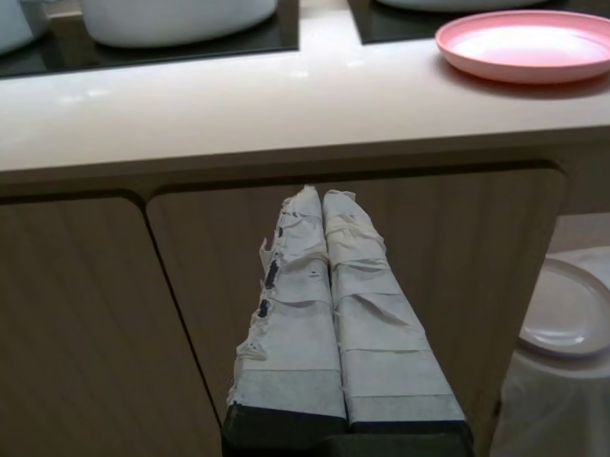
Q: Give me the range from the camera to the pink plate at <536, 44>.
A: 57.3 cm
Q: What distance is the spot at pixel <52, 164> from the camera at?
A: 42.7 cm
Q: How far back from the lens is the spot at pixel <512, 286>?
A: 52.2 cm
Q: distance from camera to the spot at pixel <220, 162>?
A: 41.8 cm
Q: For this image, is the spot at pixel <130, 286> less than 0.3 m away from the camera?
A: no
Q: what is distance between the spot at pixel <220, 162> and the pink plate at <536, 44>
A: 42.1 cm
